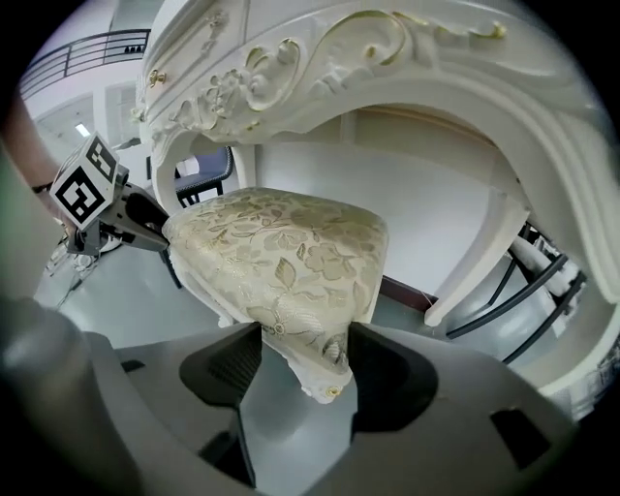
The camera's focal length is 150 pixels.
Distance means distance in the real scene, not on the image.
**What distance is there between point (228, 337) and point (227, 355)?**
1.2 cm

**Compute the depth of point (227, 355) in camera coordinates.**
6.2 cm

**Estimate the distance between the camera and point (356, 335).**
9.0 cm

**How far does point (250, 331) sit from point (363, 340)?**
7.7 cm

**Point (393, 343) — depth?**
6.5 cm

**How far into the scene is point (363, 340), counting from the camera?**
8.2 cm

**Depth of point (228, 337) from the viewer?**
7.3 cm

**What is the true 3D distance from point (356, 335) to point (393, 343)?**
3.0 cm

